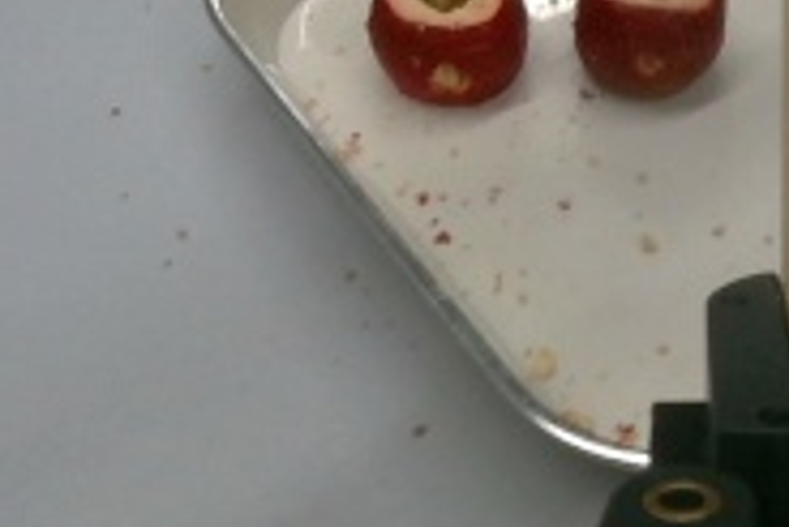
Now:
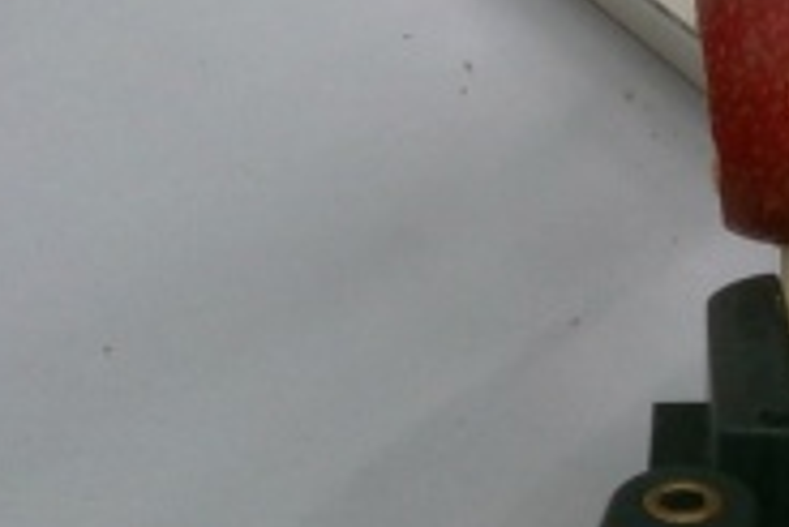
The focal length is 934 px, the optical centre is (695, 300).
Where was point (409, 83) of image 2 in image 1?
[111, 252]
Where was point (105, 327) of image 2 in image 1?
out of view
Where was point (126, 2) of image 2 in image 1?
out of view
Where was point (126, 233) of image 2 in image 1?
out of view
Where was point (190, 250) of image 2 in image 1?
out of view
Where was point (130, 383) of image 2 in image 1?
out of view
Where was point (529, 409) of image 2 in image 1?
out of view
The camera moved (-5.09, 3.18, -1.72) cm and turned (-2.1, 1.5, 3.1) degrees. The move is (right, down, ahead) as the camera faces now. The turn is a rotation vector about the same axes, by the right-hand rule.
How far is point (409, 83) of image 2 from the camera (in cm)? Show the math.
Match in image 1: (111, 252)
Lens distortion: small
Corrected for the turn = (111, 252) rotated by (2.1, -1.5, -3.1) degrees = (73, 249)
Disparity in x = 73 - 409 = -336 px
Pixels from centre = 73 - 695 = -622 px
Depth = (focal length * move right - pixels from centre * move ahead) / disparity = (934 * (-5.09) - (-622) * (-1.72)) / (-336) = (-4754.06 - 1069.84) / (-336) = -5823.9 / (-336) = 17.3 cm
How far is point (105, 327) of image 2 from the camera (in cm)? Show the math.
Match in image 1: out of view, so can't triangulate
Depth by eye: about 13.9 cm
